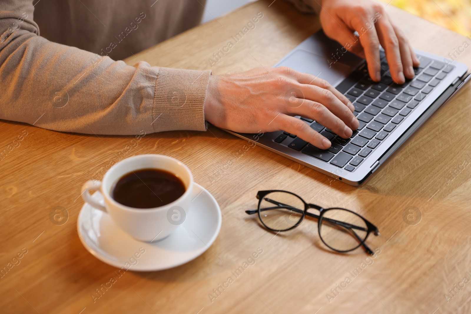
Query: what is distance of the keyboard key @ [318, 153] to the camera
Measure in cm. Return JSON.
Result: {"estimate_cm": 65.3}
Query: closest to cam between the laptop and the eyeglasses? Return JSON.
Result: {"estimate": "eyeglasses"}
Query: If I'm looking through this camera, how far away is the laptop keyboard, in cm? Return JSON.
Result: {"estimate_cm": 70.6}
